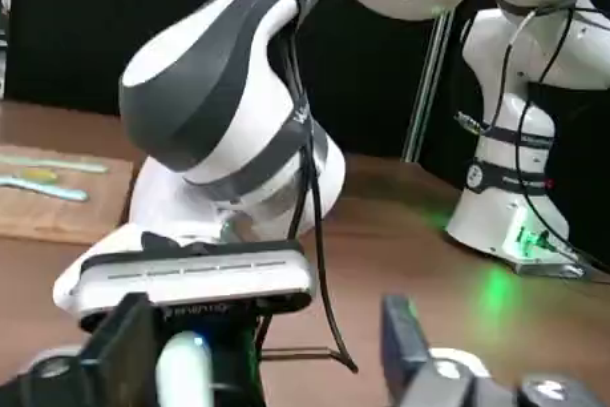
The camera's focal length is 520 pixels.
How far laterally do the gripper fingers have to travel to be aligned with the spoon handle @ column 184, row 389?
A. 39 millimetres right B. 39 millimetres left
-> B.
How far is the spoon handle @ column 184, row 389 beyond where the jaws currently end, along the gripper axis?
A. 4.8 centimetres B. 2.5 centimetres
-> A.
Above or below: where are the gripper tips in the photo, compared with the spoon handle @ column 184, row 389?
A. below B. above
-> B.
